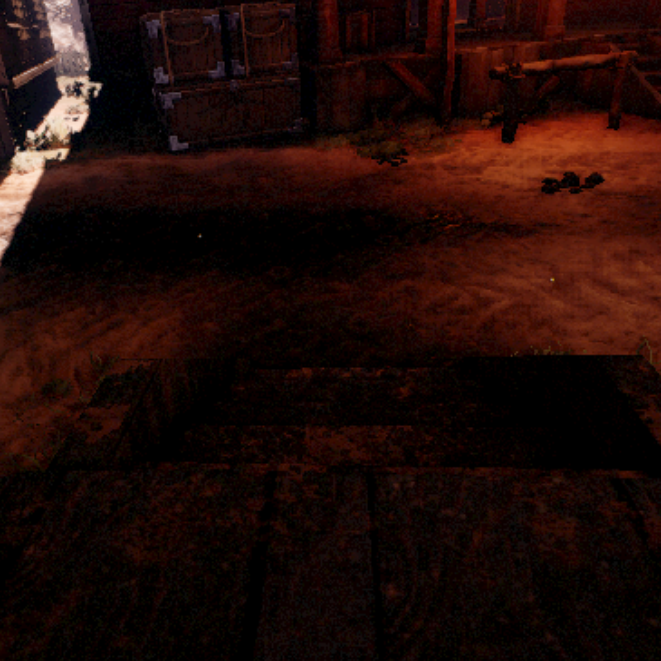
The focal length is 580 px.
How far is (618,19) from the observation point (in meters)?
12.6

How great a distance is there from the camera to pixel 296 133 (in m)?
8.71

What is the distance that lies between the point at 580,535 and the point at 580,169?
611cm

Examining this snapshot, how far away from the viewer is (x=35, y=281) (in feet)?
13.9

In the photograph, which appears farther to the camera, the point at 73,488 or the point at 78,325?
the point at 78,325

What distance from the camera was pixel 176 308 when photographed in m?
3.71

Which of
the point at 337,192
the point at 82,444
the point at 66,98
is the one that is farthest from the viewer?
the point at 66,98

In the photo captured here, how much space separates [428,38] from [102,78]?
5.49 m

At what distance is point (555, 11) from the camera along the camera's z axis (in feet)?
29.9

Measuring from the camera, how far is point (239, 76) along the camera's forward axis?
811 cm

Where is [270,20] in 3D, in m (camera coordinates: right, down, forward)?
(-0.88, -4.33, 7.95)

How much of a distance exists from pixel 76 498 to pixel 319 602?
1.42 feet

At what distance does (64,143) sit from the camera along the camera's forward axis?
9.02 m

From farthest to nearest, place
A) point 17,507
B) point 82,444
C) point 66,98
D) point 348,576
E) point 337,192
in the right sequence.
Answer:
1. point 66,98
2. point 337,192
3. point 82,444
4. point 17,507
5. point 348,576

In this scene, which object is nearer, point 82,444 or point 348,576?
point 348,576

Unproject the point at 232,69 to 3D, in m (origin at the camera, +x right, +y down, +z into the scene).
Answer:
(-1.43, -3.72, 8.05)

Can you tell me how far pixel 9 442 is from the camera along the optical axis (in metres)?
2.56

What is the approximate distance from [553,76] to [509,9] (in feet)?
10.3

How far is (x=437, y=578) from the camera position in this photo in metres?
0.78

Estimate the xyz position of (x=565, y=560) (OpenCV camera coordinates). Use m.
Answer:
(0.30, 0.30, 0.81)

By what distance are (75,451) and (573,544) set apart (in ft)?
2.92

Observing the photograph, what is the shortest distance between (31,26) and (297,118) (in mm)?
9106

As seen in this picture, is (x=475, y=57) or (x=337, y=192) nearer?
(x=337, y=192)
